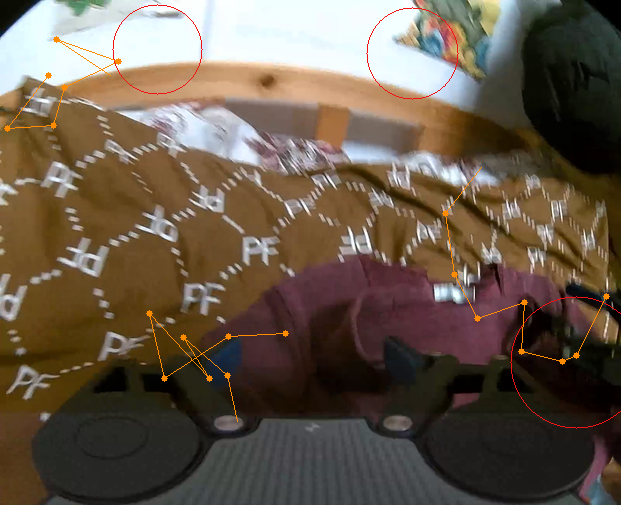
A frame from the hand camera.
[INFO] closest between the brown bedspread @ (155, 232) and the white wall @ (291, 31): the brown bedspread
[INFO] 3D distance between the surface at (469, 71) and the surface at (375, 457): 26 inches
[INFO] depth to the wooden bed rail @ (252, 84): 13 inches
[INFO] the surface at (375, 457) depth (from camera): 2 inches
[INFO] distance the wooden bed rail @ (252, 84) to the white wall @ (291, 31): 5 inches
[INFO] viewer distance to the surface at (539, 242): 12 inches
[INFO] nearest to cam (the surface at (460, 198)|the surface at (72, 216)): the surface at (72, 216)
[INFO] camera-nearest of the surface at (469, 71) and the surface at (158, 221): the surface at (158, 221)
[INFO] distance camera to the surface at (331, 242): 11 inches
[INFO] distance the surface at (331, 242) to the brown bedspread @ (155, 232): 6 inches
